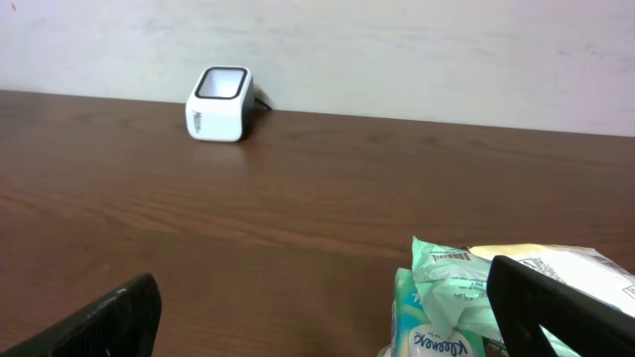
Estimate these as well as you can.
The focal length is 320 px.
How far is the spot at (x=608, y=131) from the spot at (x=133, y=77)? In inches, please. 33.9 inches
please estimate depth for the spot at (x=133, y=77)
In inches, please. About 24.6 inches.
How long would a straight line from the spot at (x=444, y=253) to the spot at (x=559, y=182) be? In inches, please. I get 12.0 inches.
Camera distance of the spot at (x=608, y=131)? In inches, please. Maybe 21.0 inches.
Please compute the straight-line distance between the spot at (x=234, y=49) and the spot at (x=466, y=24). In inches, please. approx 15.0 inches
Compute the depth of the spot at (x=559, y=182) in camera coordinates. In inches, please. It's 16.4 inches away.
